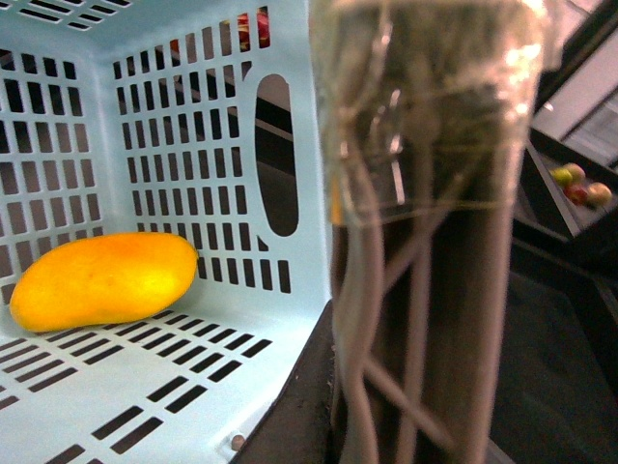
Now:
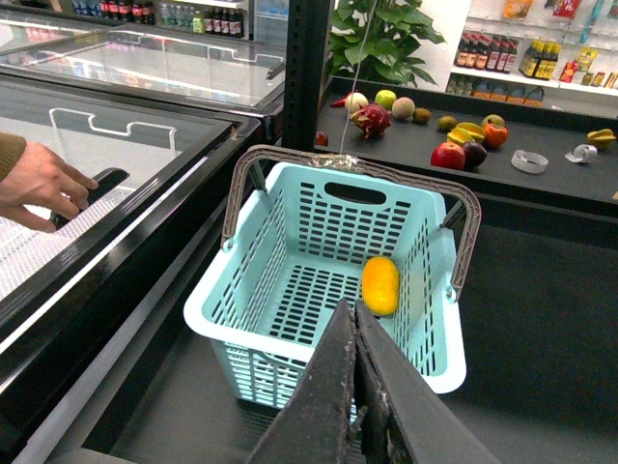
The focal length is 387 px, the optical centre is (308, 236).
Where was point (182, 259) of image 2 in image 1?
out of view
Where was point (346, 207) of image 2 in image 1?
hidden
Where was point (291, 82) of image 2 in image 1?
out of view
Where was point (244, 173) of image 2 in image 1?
out of view
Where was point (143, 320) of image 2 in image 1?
out of view
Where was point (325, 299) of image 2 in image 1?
hidden
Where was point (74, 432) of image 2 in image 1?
out of view
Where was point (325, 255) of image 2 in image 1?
hidden
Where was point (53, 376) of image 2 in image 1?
out of view
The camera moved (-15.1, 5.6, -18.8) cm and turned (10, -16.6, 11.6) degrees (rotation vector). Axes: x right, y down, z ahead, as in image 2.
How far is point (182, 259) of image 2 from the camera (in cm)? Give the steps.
Match in image 1: out of view, so can't triangulate
Depth by eye ≈ 67.2 cm
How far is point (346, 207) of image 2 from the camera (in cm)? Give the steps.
Match in image 1: hidden, so can't triangulate
Depth by eye ≈ 68.2 cm
